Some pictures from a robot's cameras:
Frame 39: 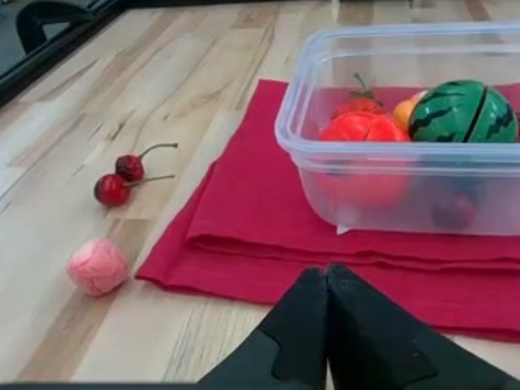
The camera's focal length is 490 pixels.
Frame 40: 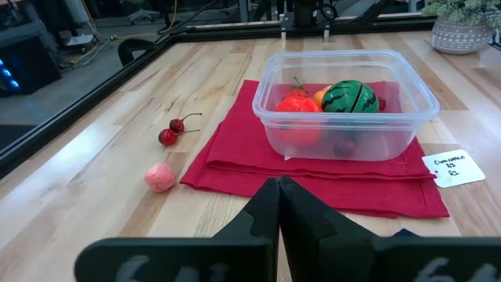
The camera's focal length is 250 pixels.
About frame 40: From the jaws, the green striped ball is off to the right as seen in the photo.
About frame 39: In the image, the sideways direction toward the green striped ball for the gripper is right.
